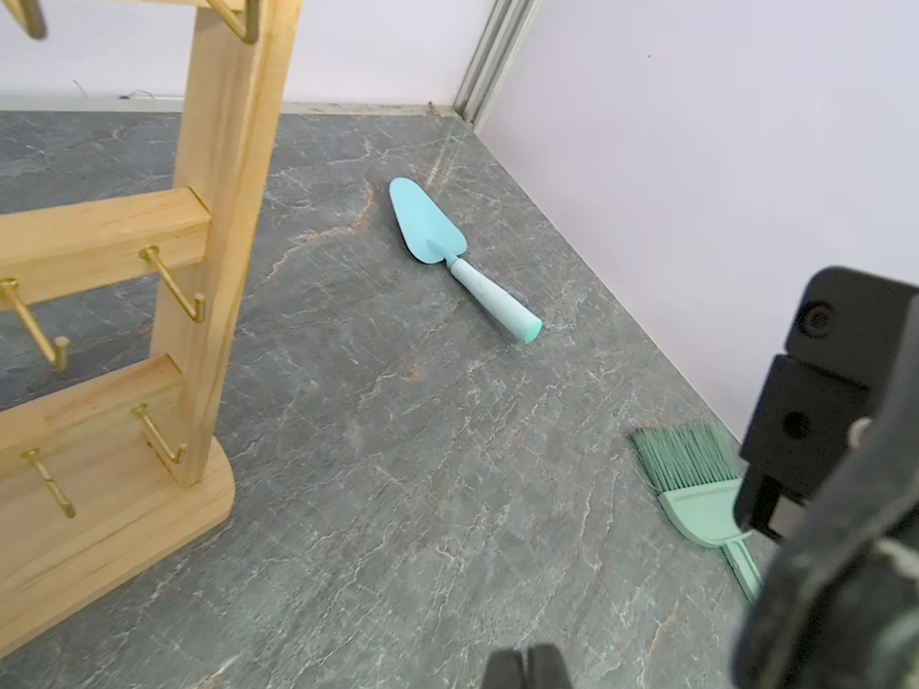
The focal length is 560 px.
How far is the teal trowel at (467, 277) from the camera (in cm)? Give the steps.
Physical size: about 19.1 cm
Endpoints: (389, 191), (527, 342)
Size in the image = sqrt((527 - 389)^2 + (342 - 191)^2) = 205 px
Distance = focal length * physical size / size in the image = 560 * 19.1 / 205 = 52.2 cm
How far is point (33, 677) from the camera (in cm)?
24.3
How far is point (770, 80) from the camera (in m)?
0.567
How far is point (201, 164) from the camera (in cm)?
19.3
